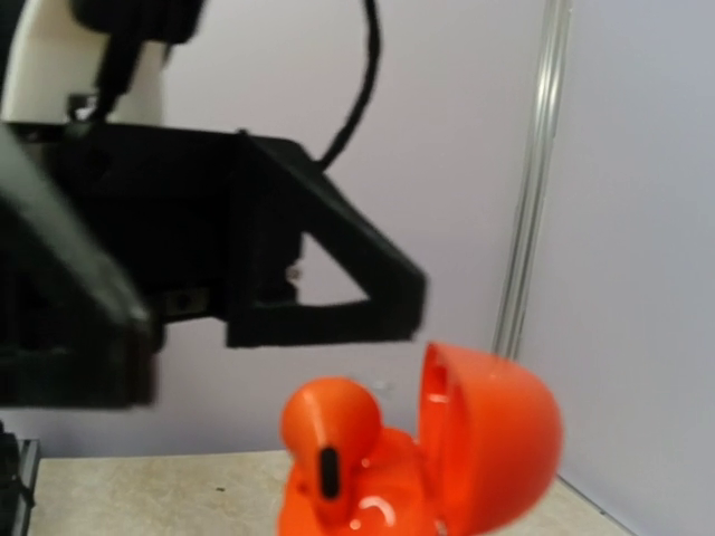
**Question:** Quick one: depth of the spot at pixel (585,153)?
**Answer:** 0.828 meters.

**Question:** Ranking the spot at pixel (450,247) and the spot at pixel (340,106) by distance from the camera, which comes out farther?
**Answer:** The spot at pixel (450,247).

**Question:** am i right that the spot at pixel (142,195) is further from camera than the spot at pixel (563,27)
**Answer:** No.

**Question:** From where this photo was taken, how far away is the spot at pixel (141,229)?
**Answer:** 0.155 meters.

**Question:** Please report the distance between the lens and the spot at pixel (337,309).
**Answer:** 0.146 meters.

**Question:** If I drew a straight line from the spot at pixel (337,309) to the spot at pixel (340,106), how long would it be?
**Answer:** 0.662 meters.

